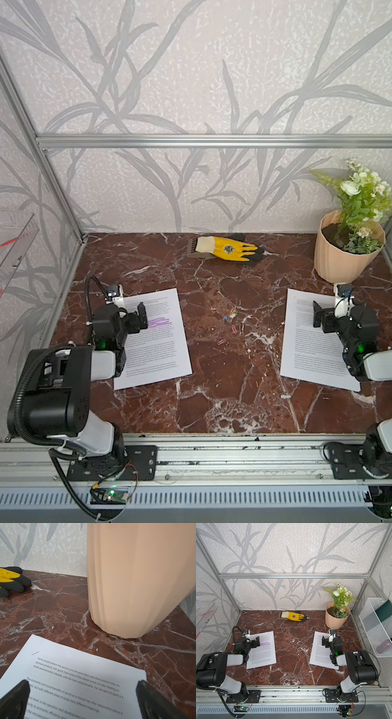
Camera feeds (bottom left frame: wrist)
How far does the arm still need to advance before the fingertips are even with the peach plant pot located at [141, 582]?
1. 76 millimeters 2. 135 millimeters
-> 1.
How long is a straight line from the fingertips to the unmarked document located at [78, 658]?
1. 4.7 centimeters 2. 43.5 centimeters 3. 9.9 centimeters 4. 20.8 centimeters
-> 3.
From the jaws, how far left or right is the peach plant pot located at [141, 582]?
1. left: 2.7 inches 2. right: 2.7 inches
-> 2.
